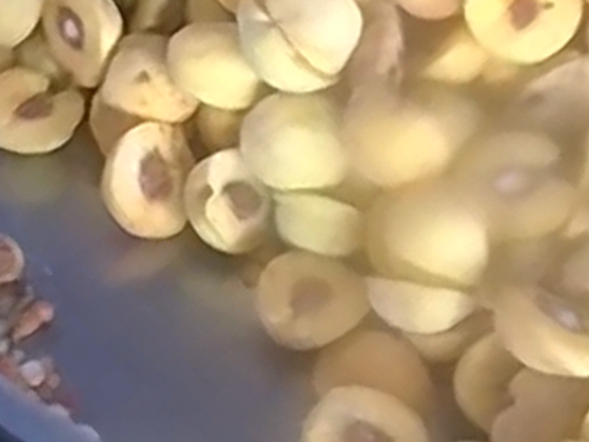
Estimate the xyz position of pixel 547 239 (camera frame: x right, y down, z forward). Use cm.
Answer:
(12.8, 1.0, 56.9)

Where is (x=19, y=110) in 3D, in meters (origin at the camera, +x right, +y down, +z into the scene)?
(-0.166, -0.067, 0.641)

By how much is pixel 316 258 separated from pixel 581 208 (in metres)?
0.145

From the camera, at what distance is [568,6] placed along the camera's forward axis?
603 millimetres

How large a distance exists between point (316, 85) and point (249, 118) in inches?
1.70

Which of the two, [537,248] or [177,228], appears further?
[177,228]

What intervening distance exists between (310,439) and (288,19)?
0.222 m

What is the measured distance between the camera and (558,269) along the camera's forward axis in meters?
0.569

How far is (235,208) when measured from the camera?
0.619 metres

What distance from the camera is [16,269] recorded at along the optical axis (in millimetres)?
591

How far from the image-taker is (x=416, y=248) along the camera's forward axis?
1.905ft

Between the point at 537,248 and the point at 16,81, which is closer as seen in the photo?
the point at 537,248

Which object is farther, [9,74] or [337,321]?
[9,74]

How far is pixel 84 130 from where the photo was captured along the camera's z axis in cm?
65.3

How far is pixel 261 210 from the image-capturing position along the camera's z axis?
63.0 centimetres

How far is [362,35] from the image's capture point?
60.4 cm

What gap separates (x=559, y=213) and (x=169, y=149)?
222 mm

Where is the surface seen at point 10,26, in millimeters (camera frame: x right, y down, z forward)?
(-171, -117, 641)

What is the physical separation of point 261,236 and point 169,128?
8.5cm

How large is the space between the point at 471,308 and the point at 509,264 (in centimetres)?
3.3

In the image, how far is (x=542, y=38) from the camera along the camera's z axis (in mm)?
599
